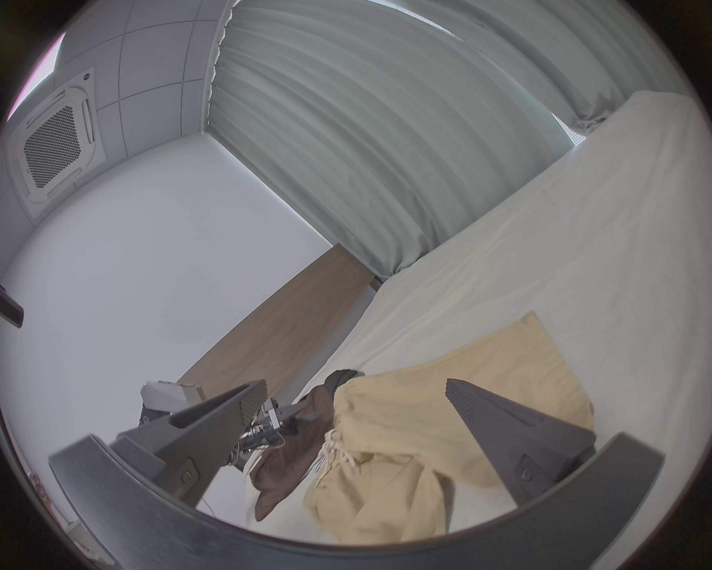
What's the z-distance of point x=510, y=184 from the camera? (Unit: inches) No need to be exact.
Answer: I'd say 27 inches.
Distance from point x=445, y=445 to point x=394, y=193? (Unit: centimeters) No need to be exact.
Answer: About 111 centimeters, straight-line.
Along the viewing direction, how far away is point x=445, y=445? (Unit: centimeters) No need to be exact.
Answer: Roughly 19 centimeters from the viewpoint.
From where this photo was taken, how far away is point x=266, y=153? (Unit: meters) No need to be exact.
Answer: Around 1.25 meters.
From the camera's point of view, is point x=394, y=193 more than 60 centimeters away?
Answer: yep
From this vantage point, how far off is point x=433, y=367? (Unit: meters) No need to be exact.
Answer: That's 0.35 meters.
